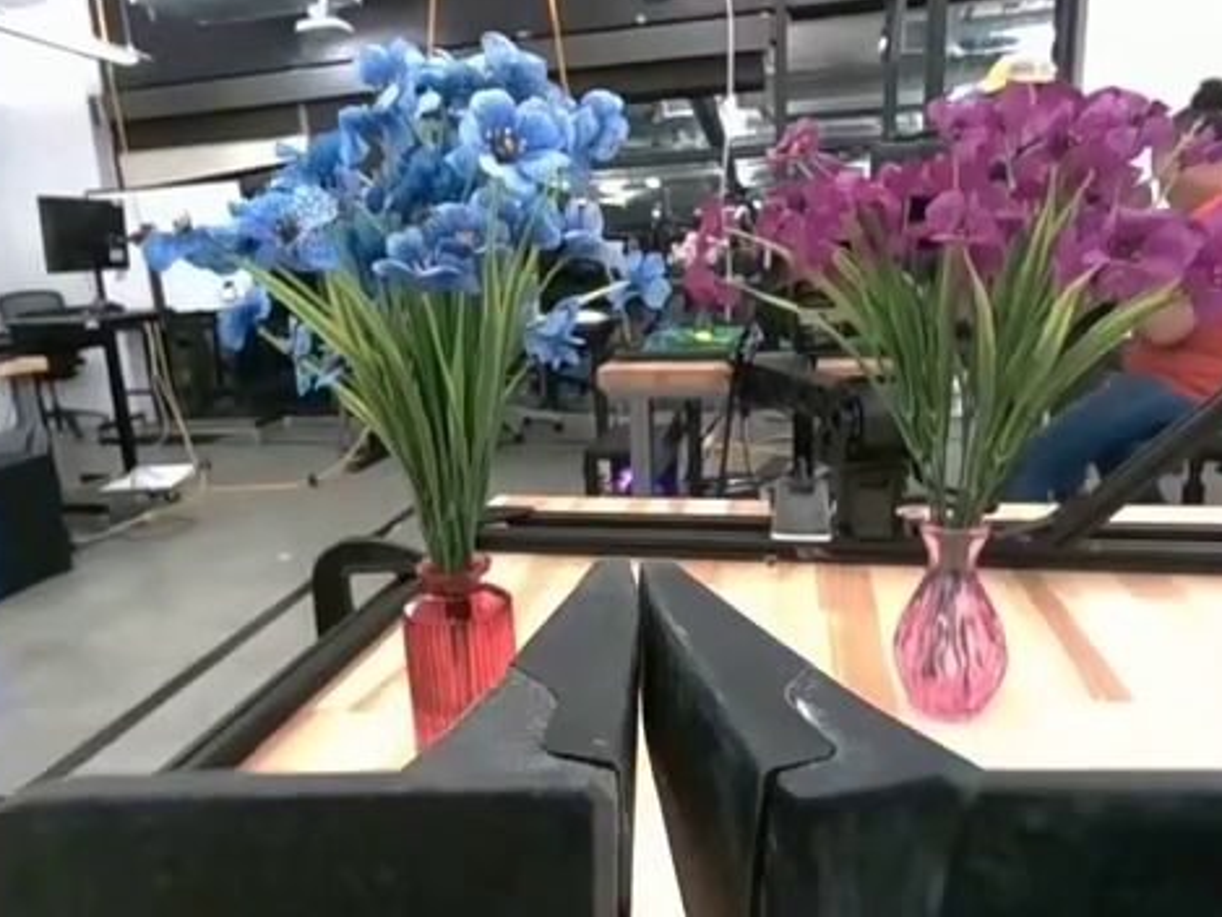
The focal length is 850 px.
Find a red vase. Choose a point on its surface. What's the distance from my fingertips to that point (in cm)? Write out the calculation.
Where the fingertips would meet: at (634, 604), depth ≈ 11.0 cm
Red vase: at (949, 634), depth ≈ 45.8 cm
Ahead = object depth - fingertip depth = 45.8 - 11.0 = 34.8 cm
Right of the fingertips ≈ 20.4 cm
Down from the fingertips ≈ 7.8 cm
Total distance = √(ahead² + right² + down²) = √(34.8² + 20.4² + 7.8²) = 41.1 cm
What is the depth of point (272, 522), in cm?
385.7
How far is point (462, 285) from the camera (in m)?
0.298
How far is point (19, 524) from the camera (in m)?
3.147
